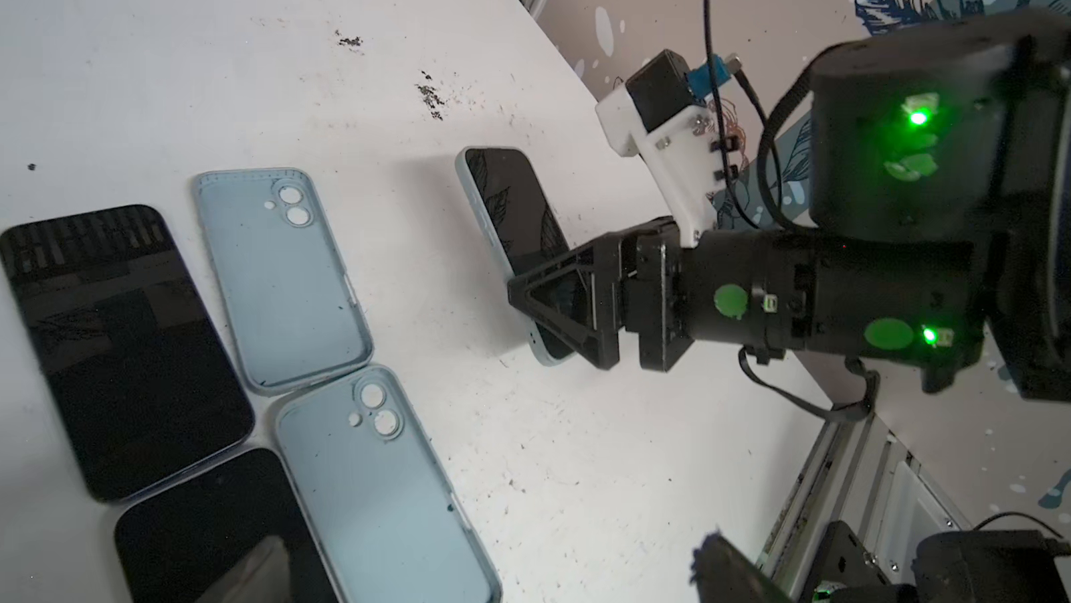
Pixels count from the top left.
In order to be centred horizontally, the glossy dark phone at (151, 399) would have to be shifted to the right.
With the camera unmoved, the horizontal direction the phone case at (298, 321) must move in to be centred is right.
